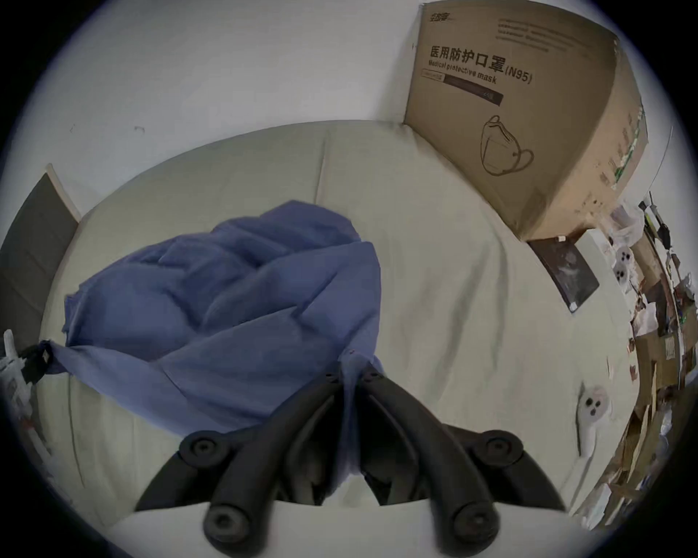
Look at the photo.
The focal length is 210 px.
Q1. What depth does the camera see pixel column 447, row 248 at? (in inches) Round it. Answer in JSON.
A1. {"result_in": 10}

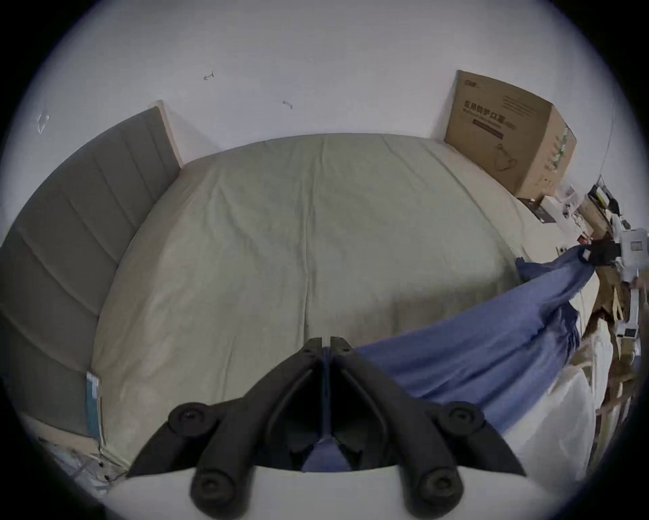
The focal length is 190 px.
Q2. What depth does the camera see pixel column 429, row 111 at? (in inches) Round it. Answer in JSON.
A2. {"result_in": 30}

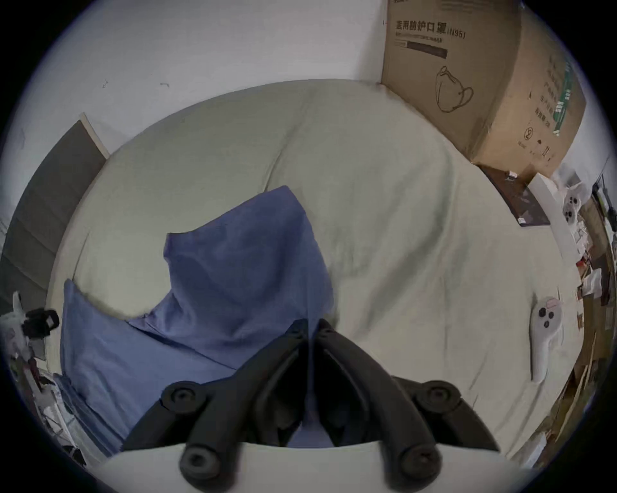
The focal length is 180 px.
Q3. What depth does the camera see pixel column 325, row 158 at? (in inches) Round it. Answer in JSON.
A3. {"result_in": 9}

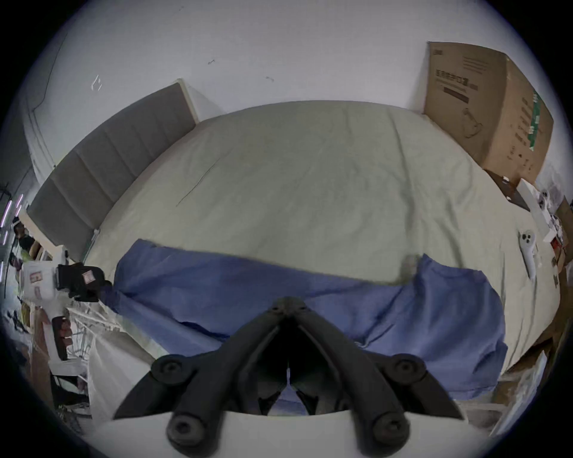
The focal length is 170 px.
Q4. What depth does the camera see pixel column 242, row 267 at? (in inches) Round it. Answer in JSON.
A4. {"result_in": 9}

